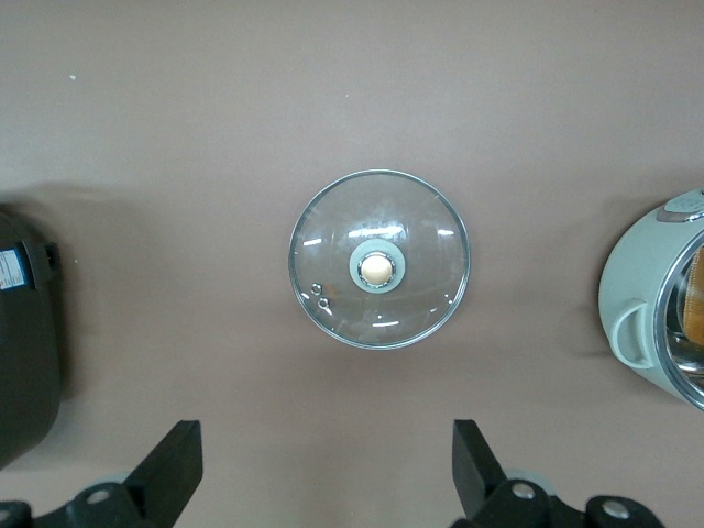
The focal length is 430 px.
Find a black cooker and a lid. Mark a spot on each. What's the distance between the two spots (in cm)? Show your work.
Black cooker: pixel (22, 330), depth ≈ 52.1 cm
Lid: pixel (380, 259), depth ≈ 53.3 cm
Difference across the image ≈ 45.0 cm
Depth difference = 53.3 - 52.1 = 1.2 cm
Straight-line distance = √(difference across the image² + depth difference²) = √(45.0² + 1.2²) = 45.0 cm
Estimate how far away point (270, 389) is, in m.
0.607
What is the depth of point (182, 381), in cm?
61.4
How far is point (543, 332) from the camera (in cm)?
56.7
